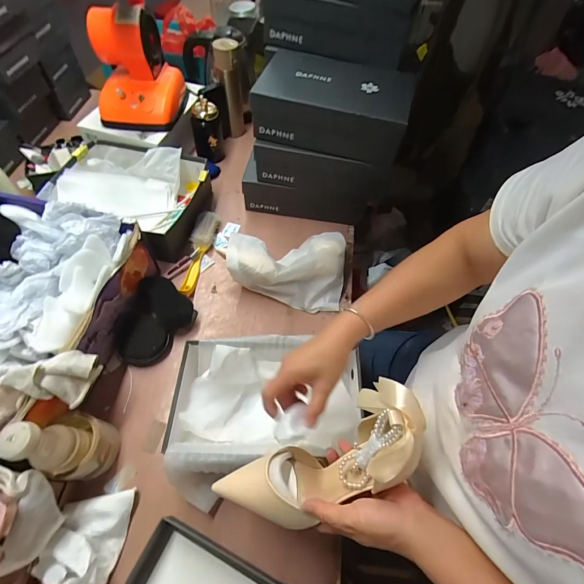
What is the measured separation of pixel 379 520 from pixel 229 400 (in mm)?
312

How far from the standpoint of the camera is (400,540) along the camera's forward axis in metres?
0.31

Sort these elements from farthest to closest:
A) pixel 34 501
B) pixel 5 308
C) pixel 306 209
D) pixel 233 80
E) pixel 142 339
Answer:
1. pixel 233 80
2. pixel 306 209
3. pixel 142 339
4. pixel 5 308
5. pixel 34 501

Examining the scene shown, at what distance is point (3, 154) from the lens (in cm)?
86.7

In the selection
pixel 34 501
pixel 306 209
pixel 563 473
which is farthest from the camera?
pixel 306 209

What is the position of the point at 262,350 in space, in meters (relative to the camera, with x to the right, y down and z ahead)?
(-0.051, 0.102, 0.570)

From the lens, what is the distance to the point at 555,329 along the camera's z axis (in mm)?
224

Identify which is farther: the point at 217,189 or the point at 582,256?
the point at 217,189

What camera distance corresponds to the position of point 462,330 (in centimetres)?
46.4

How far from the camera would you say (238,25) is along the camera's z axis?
0.90 m

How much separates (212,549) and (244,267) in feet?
1.45

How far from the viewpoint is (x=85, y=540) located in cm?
45.0

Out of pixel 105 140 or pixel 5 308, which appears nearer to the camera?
pixel 5 308

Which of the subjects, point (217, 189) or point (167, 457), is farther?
point (217, 189)

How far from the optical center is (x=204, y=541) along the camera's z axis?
40.3 centimetres

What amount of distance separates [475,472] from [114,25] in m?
1.00

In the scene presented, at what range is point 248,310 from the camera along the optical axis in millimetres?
696

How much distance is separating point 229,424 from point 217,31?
95.3 cm

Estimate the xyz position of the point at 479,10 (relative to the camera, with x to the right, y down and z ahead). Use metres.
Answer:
(0.476, -0.715, 0.830)

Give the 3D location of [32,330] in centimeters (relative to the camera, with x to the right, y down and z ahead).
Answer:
(-39.9, 6.0, 50.3)

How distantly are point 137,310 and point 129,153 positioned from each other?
42.8 centimetres

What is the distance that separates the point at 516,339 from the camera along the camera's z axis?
0.25 m

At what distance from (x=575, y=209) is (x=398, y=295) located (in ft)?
0.70
